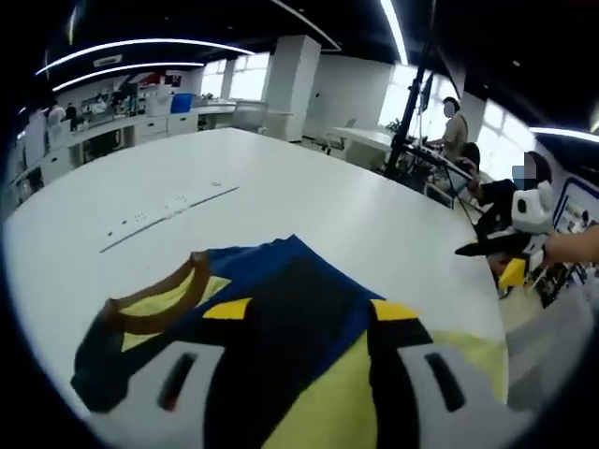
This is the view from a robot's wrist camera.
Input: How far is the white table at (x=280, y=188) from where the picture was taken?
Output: 0.404 metres
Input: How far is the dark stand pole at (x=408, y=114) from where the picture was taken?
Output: 0.682 metres
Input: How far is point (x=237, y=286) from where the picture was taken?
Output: 0.182 metres
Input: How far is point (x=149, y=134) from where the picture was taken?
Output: 1.377 metres
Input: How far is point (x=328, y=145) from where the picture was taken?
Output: 2.850 metres
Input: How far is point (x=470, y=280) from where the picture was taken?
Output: 0.261 metres
